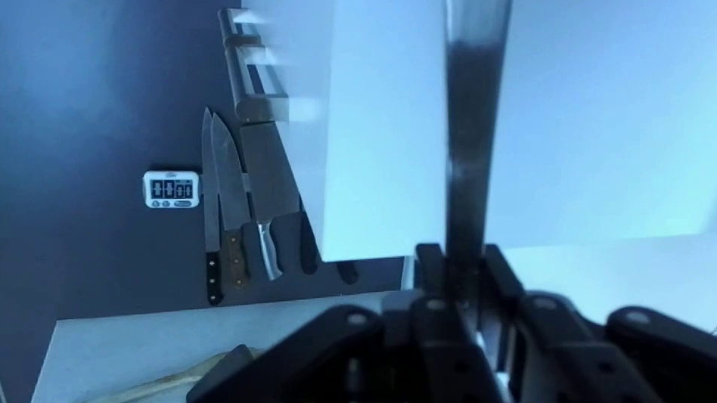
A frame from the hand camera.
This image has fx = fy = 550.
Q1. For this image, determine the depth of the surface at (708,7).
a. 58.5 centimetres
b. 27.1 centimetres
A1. b.

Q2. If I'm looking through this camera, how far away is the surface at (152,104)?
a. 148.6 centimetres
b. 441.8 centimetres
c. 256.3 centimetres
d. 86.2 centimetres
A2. d.

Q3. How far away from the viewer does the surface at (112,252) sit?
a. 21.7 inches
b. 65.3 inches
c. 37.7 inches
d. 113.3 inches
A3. c.

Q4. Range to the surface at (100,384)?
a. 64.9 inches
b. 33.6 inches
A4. b.

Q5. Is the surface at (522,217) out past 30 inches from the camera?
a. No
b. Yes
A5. a.

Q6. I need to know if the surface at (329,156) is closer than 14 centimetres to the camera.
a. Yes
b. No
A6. b.

